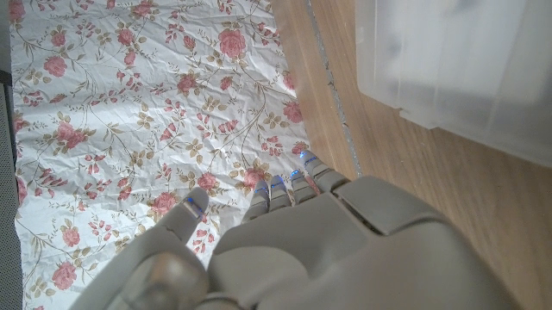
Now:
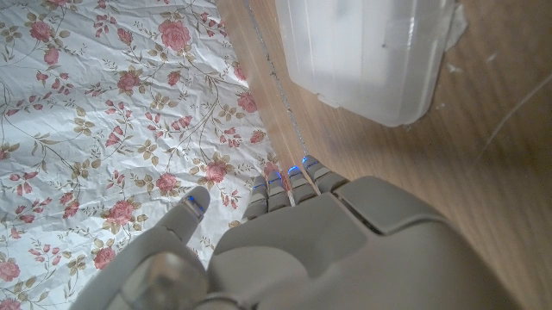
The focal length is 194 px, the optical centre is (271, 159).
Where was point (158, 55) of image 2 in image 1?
[214, 61]
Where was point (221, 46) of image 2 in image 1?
[273, 55]
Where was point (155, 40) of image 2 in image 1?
[214, 47]
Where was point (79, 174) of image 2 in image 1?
[135, 162]
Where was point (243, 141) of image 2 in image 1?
[284, 151]
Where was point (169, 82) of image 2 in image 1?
[221, 86]
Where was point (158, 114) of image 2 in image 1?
[208, 115]
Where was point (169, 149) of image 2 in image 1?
[213, 150]
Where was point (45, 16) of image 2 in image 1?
[130, 25]
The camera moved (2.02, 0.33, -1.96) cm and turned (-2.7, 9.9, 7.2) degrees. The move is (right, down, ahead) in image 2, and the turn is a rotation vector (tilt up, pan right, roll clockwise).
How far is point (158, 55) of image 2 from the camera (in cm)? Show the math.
Match in image 1: (214, 61)
Lens distortion: small, but non-square pixels can throw off triangulation
Depth by eye ≈ 53.9 cm
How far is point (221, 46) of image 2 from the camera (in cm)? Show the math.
Match in image 1: (273, 55)
Lens distortion: small, but non-square pixels can throw off triangulation
Depth by eye ≈ 55.7 cm
